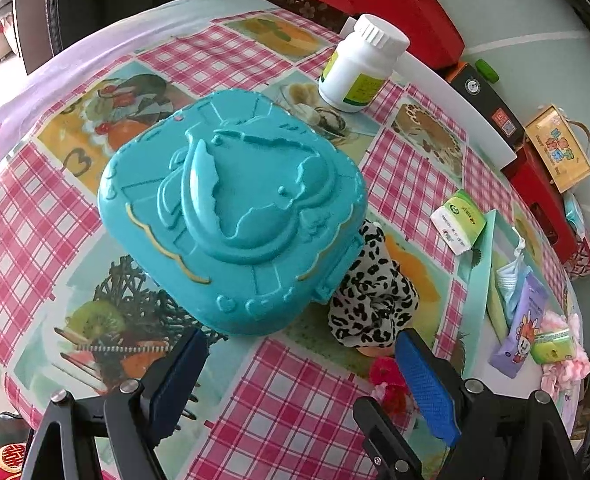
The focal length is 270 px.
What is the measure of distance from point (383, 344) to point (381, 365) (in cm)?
2.7

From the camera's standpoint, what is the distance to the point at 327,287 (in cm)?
8.3

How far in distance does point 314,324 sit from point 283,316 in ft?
0.305

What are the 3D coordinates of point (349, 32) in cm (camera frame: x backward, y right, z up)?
(-37.6, 9.6, 37.9)

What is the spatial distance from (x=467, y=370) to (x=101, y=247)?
25.6 centimetres

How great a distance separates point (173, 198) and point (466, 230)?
235mm

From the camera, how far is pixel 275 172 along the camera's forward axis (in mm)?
81

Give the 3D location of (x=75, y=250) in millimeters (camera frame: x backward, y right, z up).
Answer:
(-123, -132, -4)

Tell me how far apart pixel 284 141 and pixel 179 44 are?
251mm

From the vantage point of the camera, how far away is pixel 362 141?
0.801 feet

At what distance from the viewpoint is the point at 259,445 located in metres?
0.114

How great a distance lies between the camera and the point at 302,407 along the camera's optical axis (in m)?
0.132

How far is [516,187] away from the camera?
16.78 inches

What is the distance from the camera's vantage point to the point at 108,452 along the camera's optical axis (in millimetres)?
82

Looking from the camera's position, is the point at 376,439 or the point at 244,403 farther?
the point at 244,403

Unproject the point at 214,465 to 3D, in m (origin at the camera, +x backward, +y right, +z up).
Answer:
(-0.099, -0.043, -0.117)

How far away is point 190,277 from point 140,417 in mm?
47

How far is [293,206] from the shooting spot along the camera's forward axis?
7.8 cm

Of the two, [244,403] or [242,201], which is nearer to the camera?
[242,201]

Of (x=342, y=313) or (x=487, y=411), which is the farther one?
(x=342, y=313)

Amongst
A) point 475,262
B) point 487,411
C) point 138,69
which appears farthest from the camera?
point 475,262

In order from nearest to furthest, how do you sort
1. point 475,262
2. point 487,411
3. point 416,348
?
point 487,411
point 416,348
point 475,262

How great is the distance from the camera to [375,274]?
0.439ft
